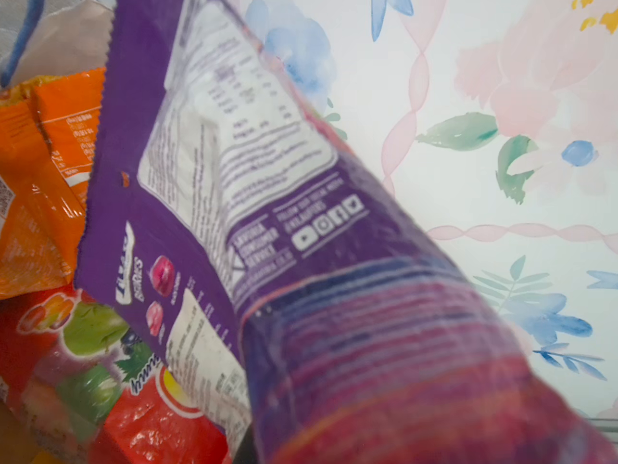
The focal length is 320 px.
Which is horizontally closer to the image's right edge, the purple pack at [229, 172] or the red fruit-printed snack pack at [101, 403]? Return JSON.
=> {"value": "the purple pack"}
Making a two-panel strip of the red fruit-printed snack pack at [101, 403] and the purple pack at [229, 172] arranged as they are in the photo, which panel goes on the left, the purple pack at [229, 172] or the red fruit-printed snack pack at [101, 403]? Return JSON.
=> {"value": "the red fruit-printed snack pack"}
